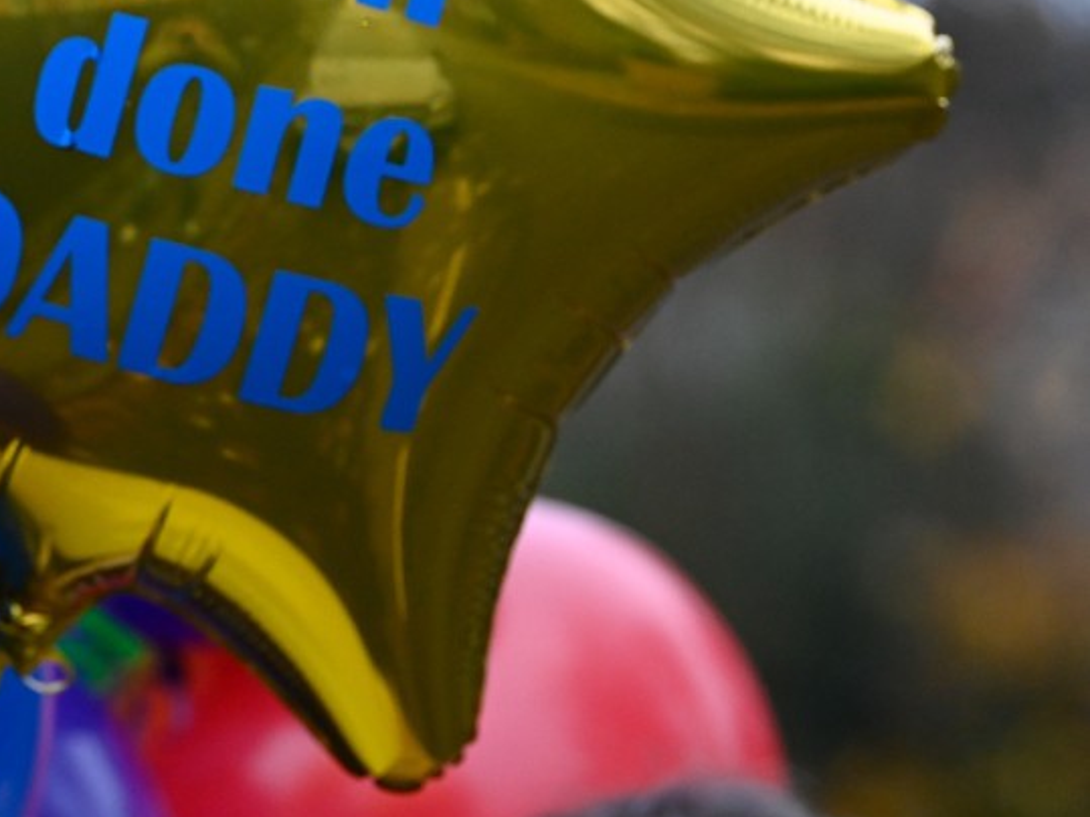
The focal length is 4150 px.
lens-to-gold star-shaped balloon at x=239, y=71 distance: 1.32 m.
the red balloon at x=540, y=708 ↔ the gold star-shaped balloon at x=239, y=71 distance: 0.50 m.
camera range to the red balloon at x=540, y=708: 1.72 m.
